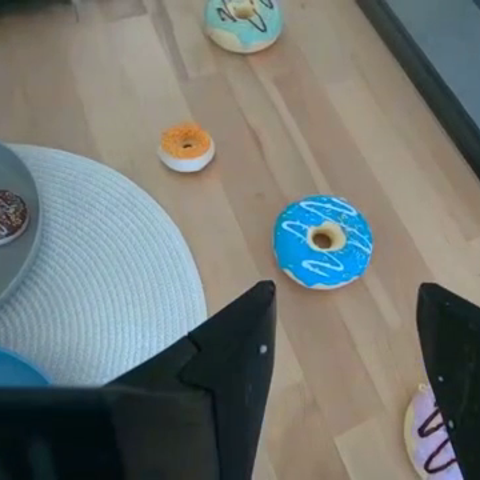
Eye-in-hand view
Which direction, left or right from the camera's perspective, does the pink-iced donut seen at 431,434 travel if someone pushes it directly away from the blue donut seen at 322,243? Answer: Right.
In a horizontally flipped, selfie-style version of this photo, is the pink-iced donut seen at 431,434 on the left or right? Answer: Left.
